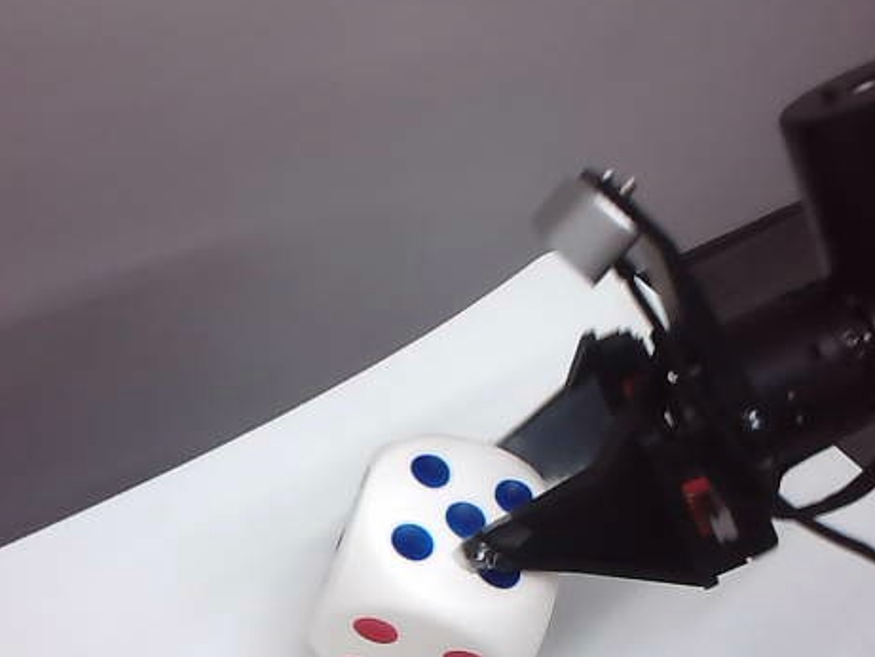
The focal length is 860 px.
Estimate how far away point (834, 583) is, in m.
0.474
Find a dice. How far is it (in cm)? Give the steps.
Location: (433, 635)
Opposite edges: (343, 538), (549, 614)
Span in pixels = √((549 - 343)² + (614 - 538)²) = 220 px
True span ≈ 7.8 cm
Depth = focal length × true span / span in pixels = 860 × 7.8 / 220 = 30.5 cm
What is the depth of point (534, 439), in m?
0.356
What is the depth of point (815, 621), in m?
0.452
